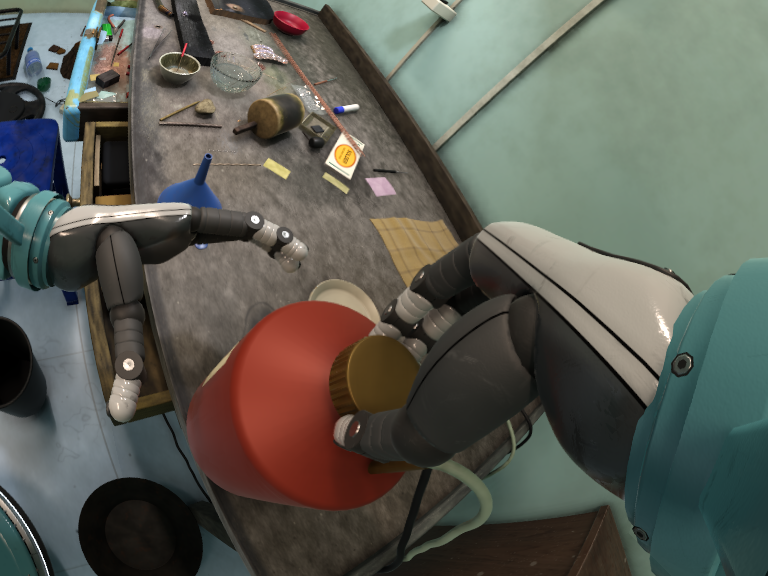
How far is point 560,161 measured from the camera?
0.571 metres

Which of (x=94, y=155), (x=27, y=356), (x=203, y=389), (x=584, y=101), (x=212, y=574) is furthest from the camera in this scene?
(x=212, y=574)

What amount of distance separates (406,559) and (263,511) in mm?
137

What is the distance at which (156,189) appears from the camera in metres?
0.351

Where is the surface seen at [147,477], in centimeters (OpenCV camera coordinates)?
(-63.4, 50.8, 73.4)

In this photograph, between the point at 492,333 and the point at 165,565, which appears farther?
the point at 165,565

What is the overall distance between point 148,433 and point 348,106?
970 mm

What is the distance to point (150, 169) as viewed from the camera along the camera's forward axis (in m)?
0.355

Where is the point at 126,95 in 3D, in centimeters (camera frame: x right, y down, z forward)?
(-45.0, -33.6, 45.7)

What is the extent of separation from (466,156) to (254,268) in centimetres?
51.2

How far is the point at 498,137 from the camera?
64.7cm

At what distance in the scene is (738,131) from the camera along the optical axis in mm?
333

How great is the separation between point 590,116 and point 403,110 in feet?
1.346

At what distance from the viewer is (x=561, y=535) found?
1.828ft

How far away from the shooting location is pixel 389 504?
1.139 feet

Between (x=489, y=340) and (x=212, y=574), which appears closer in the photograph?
(x=489, y=340)

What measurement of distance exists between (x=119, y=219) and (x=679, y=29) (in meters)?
0.789

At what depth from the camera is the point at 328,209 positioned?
512 millimetres

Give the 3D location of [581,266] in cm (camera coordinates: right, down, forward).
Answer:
(4.4, -0.5, 7.2)

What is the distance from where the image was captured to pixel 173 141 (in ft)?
1.289

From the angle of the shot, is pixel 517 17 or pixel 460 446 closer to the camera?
pixel 460 446

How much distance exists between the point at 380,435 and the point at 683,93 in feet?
2.195

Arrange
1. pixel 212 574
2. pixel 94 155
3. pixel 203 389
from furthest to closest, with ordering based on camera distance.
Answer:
pixel 212 574 → pixel 94 155 → pixel 203 389
